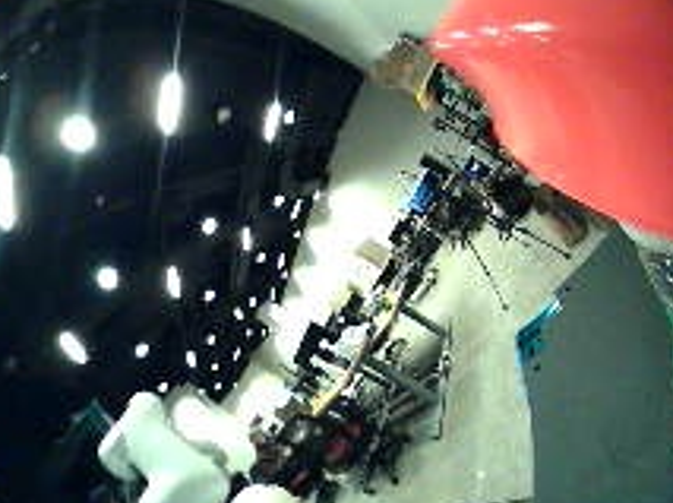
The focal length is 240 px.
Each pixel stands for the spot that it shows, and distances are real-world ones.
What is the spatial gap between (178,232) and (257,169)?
1943 mm

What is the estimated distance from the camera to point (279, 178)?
5499 millimetres

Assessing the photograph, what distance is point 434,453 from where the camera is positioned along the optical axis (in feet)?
3.902

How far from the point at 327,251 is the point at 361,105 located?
13.722 feet

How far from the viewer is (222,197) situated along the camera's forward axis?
443.8cm

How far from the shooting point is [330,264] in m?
7.205

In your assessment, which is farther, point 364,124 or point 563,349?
point 364,124

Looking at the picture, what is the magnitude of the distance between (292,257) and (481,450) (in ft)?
24.275

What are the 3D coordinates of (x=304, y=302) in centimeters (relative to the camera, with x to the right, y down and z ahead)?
(-106.1, 164.4, 780.1)

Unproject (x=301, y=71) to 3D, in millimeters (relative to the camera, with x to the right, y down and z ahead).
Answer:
(-757, -3639, 4252)

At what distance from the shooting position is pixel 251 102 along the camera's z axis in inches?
149.28

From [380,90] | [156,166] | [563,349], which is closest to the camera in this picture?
[563,349]

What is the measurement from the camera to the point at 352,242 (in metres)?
6.754

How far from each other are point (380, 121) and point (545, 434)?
21.899 feet

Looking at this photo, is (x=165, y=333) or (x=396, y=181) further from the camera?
(x=396, y=181)

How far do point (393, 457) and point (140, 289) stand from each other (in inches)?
177.96

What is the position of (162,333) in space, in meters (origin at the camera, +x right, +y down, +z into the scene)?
(-3.842, 1.644, 4.410)

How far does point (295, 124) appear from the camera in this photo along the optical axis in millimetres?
5034

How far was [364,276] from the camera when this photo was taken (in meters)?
6.711

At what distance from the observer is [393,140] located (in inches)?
224.01

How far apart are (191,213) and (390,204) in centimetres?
446.2

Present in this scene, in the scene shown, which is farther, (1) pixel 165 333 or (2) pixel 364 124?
(2) pixel 364 124

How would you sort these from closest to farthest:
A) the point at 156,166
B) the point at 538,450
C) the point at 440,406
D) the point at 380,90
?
the point at 538,450 → the point at 440,406 → the point at 156,166 → the point at 380,90
